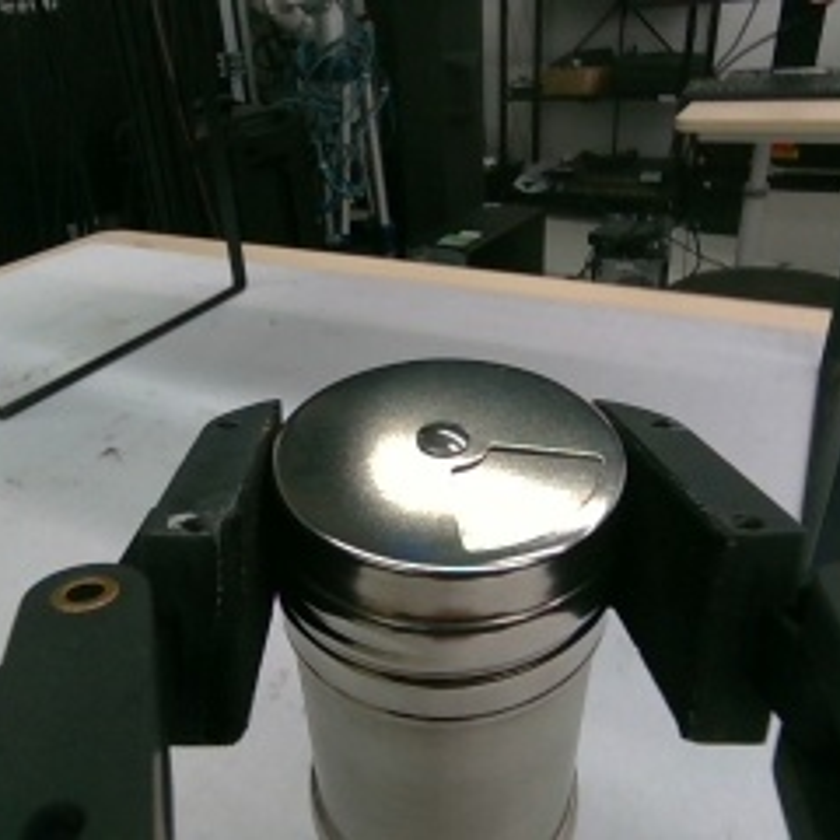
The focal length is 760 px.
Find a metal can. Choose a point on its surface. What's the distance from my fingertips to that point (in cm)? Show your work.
Where the fingertips would meet: at (427, 462), depth ≈ 11.2 cm
Metal can: at (449, 579), depth ≈ 7.2 cm
Forward = object depth - fingertip depth = 7.2 - 11.2 = -4.0 cm
Right of the fingertips ≈ -0.1 cm
Down from the fingertips ≈ 0.9 cm
Straight-line distance = sqrt(forward^2 + right^2 + down^2) = sqrt((-4.0)^2 + (-0.1)^2 + 0.9^2) = 4.1 cm
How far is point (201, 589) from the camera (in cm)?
7.1
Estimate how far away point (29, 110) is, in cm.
189.6
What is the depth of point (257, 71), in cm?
254.6
